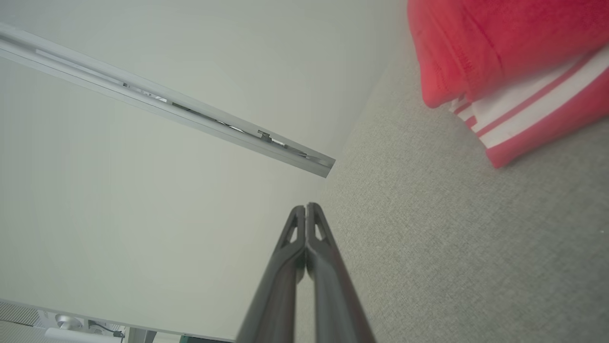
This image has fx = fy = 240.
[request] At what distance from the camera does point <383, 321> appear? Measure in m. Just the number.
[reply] 0.189
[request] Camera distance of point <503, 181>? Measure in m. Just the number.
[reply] 0.143
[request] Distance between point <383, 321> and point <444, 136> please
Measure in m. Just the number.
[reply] 0.163
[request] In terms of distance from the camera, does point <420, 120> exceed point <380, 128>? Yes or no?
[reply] no
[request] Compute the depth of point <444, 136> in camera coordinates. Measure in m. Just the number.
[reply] 0.202
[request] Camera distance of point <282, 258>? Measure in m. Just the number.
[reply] 0.074
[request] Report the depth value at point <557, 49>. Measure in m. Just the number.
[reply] 0.108
